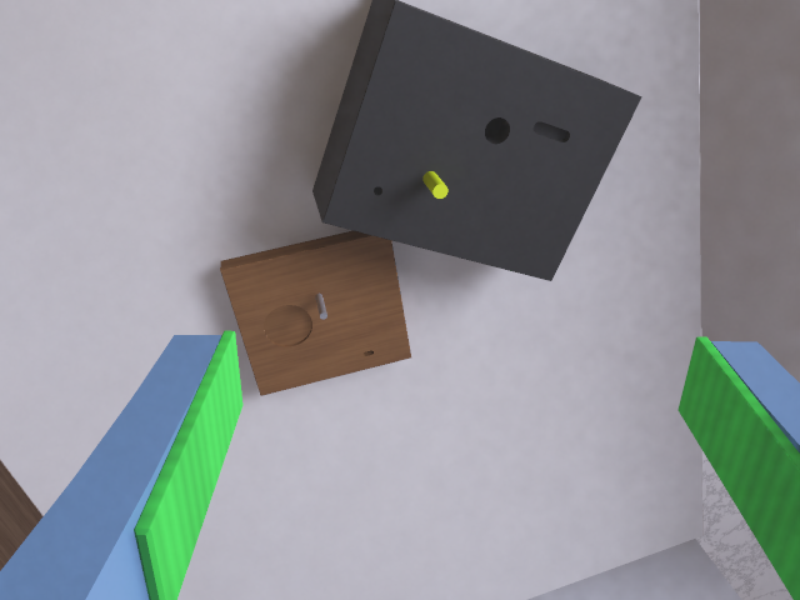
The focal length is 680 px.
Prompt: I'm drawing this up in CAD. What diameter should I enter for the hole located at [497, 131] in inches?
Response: Around 0.7 in.

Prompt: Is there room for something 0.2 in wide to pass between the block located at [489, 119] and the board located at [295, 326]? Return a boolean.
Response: True

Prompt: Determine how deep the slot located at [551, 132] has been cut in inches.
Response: Around 0.2 in.

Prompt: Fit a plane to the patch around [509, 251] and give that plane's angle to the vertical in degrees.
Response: Around 90°.

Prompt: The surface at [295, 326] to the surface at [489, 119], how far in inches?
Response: Around 8.6 in.

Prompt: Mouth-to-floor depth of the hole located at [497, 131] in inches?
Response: Around 0.7 in.

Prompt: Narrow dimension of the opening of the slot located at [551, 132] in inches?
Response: Around 0.3 in.

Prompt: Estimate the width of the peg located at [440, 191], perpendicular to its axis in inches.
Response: Around 0.4 in.

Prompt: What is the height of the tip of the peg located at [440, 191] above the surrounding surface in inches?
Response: Around 1.0 in.

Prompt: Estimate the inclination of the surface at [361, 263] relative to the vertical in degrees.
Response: Around 90°.

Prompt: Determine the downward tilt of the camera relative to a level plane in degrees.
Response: Around 59°.

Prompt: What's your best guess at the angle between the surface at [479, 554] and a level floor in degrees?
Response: Around 0°.

